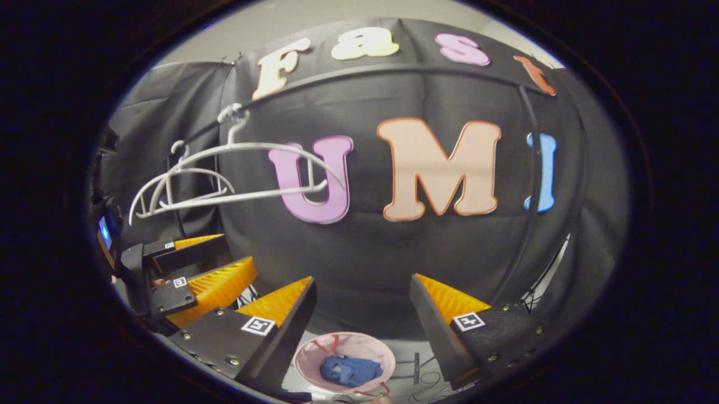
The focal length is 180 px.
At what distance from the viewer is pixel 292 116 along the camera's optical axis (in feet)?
1.559

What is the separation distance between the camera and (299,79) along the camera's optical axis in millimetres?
432

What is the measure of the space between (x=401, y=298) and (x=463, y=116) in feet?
2.248

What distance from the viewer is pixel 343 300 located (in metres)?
0.624

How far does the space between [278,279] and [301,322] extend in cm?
74.5

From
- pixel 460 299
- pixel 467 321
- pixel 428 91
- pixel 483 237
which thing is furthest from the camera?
pixel 483 237

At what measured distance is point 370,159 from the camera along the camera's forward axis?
1.507 ft

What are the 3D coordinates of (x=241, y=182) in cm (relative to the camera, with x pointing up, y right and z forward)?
(10.9, -47.9, 60.0)

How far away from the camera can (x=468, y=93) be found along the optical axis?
0.335 m

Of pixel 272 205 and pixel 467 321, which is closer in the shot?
pixel 467 321

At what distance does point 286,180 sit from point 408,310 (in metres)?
0.699

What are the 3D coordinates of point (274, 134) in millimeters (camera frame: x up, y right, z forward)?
(272, -286, 507)

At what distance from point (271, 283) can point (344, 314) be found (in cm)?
38.7

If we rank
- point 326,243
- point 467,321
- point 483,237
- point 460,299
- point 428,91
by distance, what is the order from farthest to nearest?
1. point 326,243
2. point 483,237
3. point 428,91
4. point 460,299
5. point 467,321

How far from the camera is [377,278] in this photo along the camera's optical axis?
560 mm

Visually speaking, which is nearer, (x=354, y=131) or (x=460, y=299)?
(x=460, y=299)

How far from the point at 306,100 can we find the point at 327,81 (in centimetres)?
9.7

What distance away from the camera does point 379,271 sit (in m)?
0.553

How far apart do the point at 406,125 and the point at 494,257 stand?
538mm

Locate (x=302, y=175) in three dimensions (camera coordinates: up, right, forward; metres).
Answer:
(0.111, -0.185, 0.543)

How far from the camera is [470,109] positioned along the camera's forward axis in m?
0.347

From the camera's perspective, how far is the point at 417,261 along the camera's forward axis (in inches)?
20.38

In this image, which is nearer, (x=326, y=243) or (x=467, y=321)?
(x=467, y=321)
